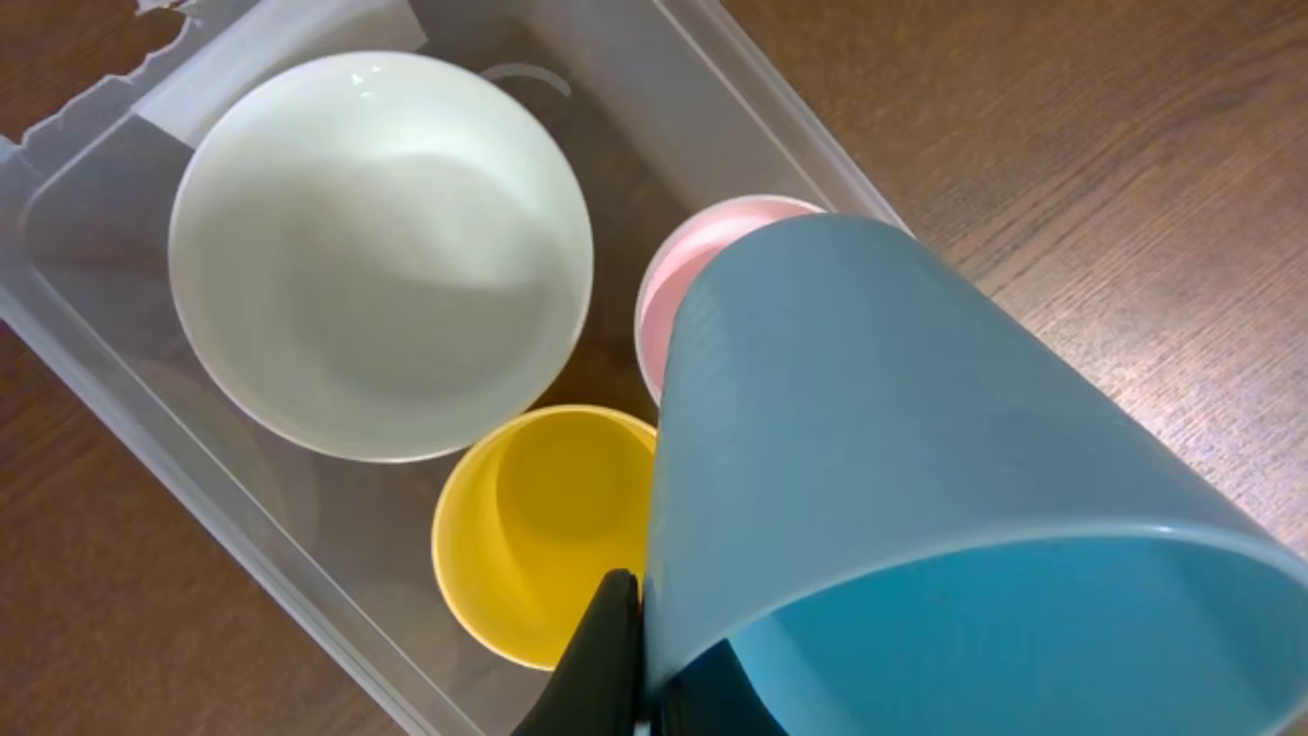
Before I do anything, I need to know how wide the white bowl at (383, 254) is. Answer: 120mm
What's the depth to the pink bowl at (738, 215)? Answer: 185mm
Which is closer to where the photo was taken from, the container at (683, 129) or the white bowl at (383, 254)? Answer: The white bowl
